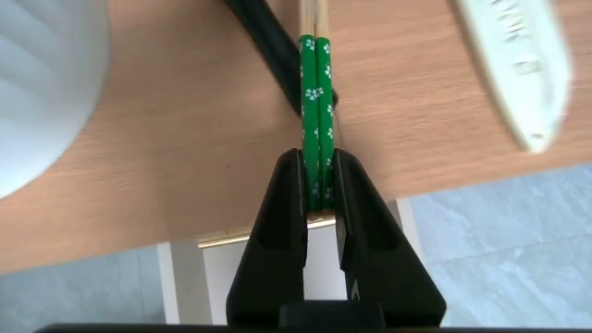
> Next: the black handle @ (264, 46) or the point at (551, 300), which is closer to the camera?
black handle @ (264, 46)
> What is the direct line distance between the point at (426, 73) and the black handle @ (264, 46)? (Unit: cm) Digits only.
8
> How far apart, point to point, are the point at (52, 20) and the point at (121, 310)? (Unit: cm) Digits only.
95
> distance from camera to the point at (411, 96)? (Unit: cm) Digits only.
13
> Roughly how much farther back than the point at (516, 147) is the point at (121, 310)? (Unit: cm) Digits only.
74
